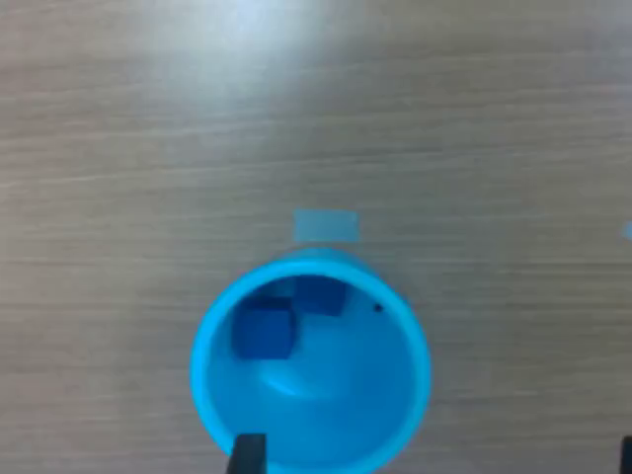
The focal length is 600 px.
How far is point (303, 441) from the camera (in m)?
0.28
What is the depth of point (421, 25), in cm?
29.2
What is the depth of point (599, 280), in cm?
31.1
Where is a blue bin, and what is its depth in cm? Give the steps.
Location: (405, 395)
Edges: (191, 360), (430, 360)
Apparent size = 430 - 191 = 239 px
Actual size: about 10.0 cm
Distance from the camera = focal length * actual size / apparent size = 600 * 10.0 / 239 = 25.1 cm
